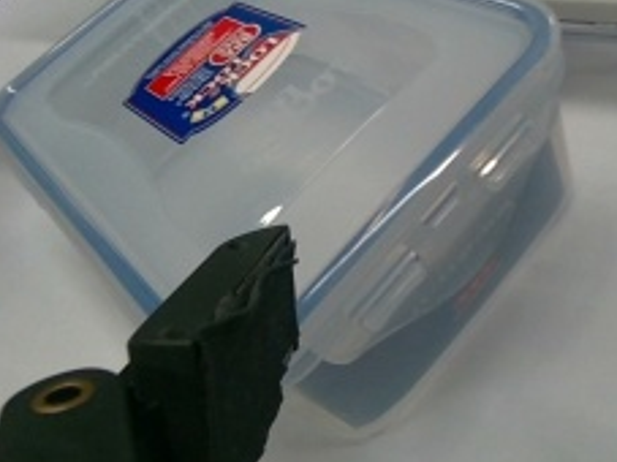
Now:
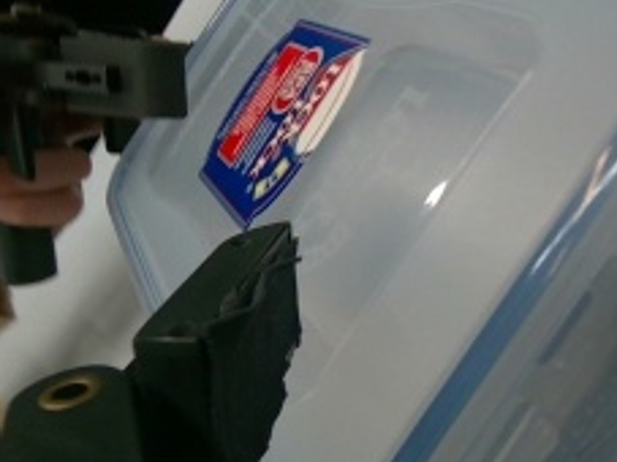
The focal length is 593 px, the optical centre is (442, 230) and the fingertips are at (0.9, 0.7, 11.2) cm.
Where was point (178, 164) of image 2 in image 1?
[91, 94]
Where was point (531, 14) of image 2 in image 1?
[429, 32]
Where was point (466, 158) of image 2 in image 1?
[366, 123]
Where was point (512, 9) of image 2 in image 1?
[416, 26]
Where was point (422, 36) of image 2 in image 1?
[344, 34]
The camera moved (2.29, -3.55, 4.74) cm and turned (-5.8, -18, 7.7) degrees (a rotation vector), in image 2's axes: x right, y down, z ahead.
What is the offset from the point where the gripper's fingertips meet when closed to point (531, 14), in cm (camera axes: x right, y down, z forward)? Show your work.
Match in image 1: (429, 32)
Lens distortion: small
Without the rotation = (429, 32) rotated by (5.8, 18, -7.7) degrees = (590, -56)
Disparity in y = -56 - 14 = -70 px
Pixels from centre = -56 - 230 = -286 px
Depth = (focal length × move down - pixels from centre × move ahead) / disparity = (593 × (-3.55) - (-286) × 4.74) / (-70) = (-2105.15 - (-1355.64)) / (-70) = -749.51 / (-70) = 10.7 cm
Right of the camera = (x - centre x) × depth / focal length = (531 - 442) × 10.7 / 593 = 1.6 cm
Down from the camera = (y - centre y) × depth / focal length = (14 - 230) × 10.7 / 593 = -3.9 cm
Offset = (right, down, depth) - fingertips = (1.6, -3.9, 10.7) - (0.9, 0.7, 11.2) = (0.7, -4.6, -0.5) cm
Between the fingers? no
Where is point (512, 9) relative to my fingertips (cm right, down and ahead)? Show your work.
Match in image 1: (416, 26)
Lens distortion: small
Without the rotation = (416, 26) rotated by (5.8, 18, -7.7) degrees = (575, -59)
Disparity in y = -59 - 9 = -68 px
Pixels from centre = -59 - 230 = -289 px
Depth = (focal length × move down - pixels from centre × move ahead) / disparity = (593 × (-3.55) - (-289) × 4.74) / (-68) = (-2105.15 - (-1369.86)) / (-68) = -735.29 / (-68) = 10.8 cm
Right of the camera = (x - centre x) × depth / focal length = (512 - 442) × 10.8 / 593 = 1.3 cm
Down from the camera = (y - centre y) × depth / focal length = (9 - 230) × 10.8 / 593 = -4.0 cm
Offset = (right, down, depth) - fingertips = (1.3, -4.0, 10.8) - (0.9, 0.7, 11.2) = (0.4, -4.7, -0.4) cm
Between the fingers? no
